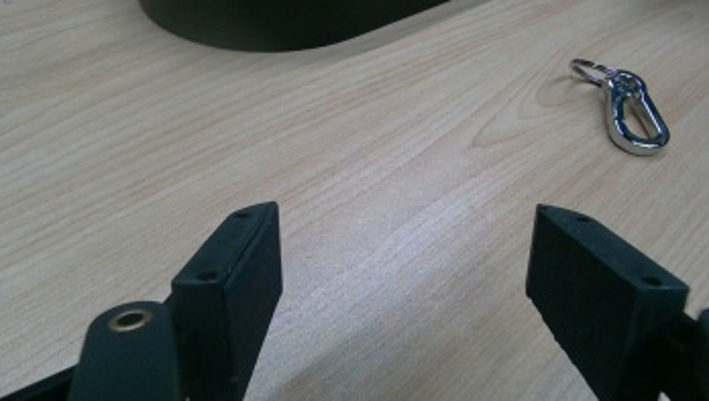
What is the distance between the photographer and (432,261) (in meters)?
0.143

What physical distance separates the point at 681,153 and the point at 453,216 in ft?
0.357

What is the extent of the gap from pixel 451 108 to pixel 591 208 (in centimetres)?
7.1

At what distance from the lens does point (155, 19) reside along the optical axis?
226mm

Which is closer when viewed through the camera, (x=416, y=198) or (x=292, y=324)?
(x=292, y=324)

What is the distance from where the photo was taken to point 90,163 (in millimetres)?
165

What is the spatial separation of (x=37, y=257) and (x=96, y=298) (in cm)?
2.7

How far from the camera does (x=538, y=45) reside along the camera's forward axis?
23.3 cm

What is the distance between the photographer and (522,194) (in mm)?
164

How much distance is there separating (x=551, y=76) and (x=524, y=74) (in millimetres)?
13

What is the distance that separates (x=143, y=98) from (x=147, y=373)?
0.165m

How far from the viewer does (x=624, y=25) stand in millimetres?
253

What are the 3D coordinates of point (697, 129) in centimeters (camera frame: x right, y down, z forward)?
(15.3, -3.2, 19.3)

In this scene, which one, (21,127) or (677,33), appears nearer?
(21,127)

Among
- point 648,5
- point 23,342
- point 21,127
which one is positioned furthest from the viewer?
point 648,5

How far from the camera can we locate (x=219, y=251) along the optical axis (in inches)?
2.97

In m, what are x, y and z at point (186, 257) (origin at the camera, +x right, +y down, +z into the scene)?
(-0.053, 0.018, 0.140)

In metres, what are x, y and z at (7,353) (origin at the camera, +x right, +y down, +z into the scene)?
(-0.094, 0.041, 0.119)

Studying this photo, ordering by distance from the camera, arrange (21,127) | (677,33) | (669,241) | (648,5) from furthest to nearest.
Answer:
1. (648,5)
2. (677,33)
3. (21,127)
4. (669,241)

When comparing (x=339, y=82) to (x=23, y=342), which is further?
(x=339, y=82)

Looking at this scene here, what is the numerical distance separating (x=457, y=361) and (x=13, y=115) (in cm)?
19.4

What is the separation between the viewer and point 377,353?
123mm

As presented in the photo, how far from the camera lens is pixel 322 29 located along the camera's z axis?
0.710 feet
